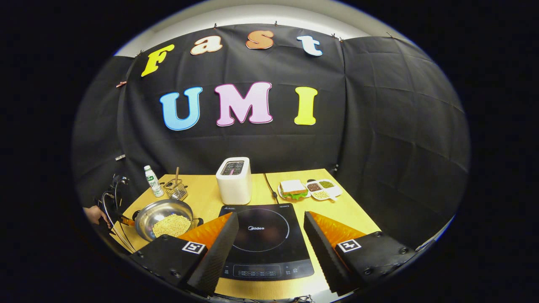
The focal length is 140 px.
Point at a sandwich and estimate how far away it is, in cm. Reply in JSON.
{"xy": [294, 190], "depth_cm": 58.7}
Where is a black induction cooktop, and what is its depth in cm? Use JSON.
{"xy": [268, 255], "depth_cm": 26.5}
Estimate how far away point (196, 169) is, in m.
0.942
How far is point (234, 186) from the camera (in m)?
0.522
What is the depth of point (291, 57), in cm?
78.2
